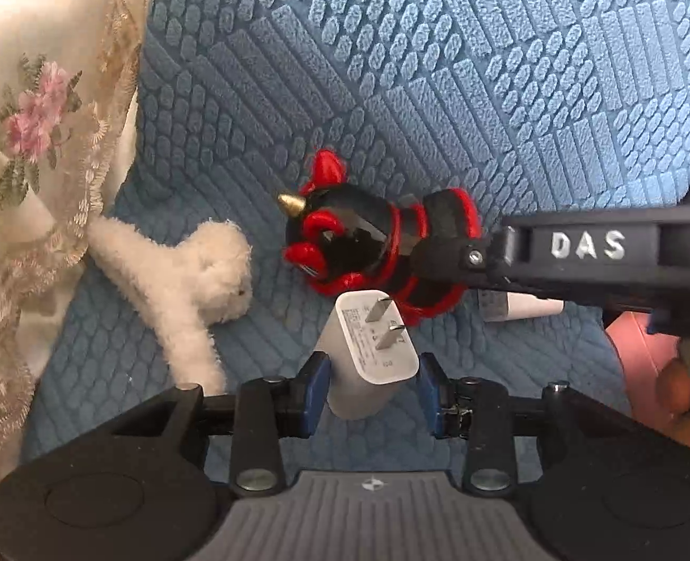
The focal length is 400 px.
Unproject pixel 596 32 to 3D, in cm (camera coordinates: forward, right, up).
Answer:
(14.6, 13.1, 13.2)

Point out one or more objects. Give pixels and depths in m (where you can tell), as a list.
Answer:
- white charger plug (370, 355): 0.140 m
- cream floral bedcover (21, 149)
- blue textured cushion (481, 70): 0.175 m
- white plush toy (185, 287): 0.156 m
- black-and-red horned figurine (360, 244): 0.182 m

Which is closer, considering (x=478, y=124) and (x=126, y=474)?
(x=126, y=474)

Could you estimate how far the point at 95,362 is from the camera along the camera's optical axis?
155mm

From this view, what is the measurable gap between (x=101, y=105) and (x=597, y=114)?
27.6 cm

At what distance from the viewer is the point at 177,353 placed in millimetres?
145

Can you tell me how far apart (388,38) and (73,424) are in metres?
0.229

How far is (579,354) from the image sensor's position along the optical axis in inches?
9.63

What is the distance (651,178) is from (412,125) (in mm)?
173

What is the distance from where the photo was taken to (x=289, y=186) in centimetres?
22.4

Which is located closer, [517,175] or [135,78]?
[135,78]

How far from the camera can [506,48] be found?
16.4cm

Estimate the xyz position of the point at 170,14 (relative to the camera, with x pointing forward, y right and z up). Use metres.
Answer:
(0.146, -0.088, 0.127)

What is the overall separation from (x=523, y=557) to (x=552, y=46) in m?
0.214

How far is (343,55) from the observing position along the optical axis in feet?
0.557

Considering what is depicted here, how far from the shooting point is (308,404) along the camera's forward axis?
0.325 feet

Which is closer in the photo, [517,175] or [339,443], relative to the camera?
[339,443]

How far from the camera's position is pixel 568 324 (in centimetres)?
25.7
